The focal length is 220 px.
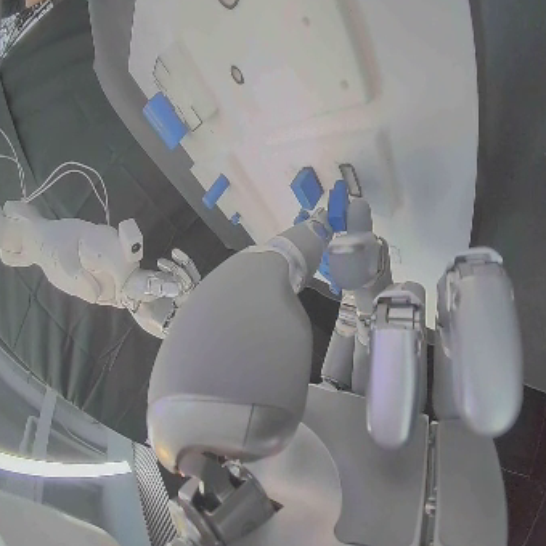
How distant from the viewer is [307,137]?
0.135 metres

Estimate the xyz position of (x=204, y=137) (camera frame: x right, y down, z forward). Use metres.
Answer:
(-0.090, -0.134, 0.251)

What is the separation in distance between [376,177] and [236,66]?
0.363 feet

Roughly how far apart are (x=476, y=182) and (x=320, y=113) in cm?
9.1

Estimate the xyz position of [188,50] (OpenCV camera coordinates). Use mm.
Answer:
(-80, -149, 146)

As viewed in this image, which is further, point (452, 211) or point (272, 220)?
point (272, 220)

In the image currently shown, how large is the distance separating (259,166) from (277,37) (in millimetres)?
124

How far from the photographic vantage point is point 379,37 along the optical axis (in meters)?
0.064

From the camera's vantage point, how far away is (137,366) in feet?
3.635

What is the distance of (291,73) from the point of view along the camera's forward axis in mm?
101

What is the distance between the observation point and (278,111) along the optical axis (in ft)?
0.431

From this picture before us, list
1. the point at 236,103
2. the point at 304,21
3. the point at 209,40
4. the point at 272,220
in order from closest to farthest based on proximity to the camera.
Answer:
the point at 304,21
the point at 209,40
the point at 236,103
the point at 272,220

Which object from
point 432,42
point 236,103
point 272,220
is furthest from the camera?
point 272,220

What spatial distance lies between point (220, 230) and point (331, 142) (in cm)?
57.4

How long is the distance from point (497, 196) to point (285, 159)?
15.1cm

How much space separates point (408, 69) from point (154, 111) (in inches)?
11.09

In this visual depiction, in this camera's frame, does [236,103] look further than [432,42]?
Yes

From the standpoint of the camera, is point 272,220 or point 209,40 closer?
point 209,40

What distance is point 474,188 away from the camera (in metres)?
0.077

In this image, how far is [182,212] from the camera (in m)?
1.199

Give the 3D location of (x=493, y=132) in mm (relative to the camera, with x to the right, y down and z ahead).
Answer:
(95, -51, 55)

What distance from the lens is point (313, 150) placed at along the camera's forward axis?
0.136m

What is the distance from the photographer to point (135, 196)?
3.228ft
